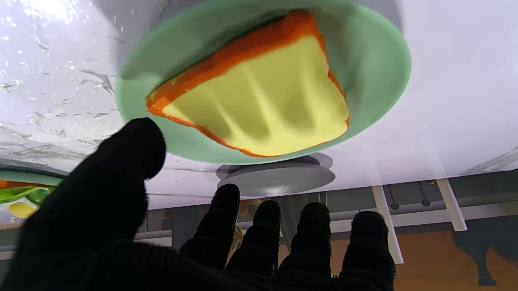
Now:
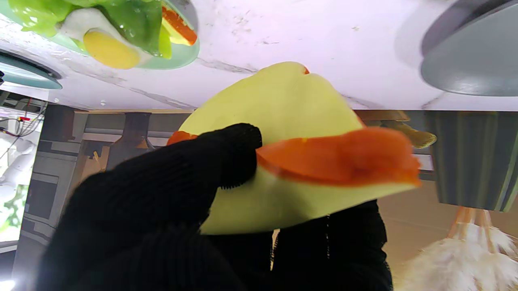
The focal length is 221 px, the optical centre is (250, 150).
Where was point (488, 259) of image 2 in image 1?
out of view
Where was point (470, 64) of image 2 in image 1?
[246, 188]
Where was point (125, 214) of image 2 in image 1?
on the gripper
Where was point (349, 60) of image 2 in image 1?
[195, 186]
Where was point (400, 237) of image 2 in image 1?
out of view
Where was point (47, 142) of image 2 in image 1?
out of view
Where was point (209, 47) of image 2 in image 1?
hidden
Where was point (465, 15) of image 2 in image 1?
[226, 174]
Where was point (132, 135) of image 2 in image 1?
hidden
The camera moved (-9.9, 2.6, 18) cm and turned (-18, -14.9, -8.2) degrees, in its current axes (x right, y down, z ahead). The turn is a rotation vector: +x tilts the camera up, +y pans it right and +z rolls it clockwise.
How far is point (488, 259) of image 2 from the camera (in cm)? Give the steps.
Same point in image 1: out of view, so can't triangulate
Depth ≈ 32.3 cm
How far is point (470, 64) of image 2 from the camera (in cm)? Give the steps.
Same point in image 1: (246, 188)
Lens distortion: small
Corrected for the turn = (246, 188) rotated by (18, 14.9, 8.2) degrees = (304, 121)
Parallax in x = 304 - 470 = -166 px
Pixels from centre = 304 - 250 = 54 px
Depth = (focal length * move right - pixels from centre * move ahead) / parallax = (221 * (-9.9) - 54 * 18) / (-166) = (-2187.9 - 972) / (-166) = -3159.9 / (-166) = 19.0 cm
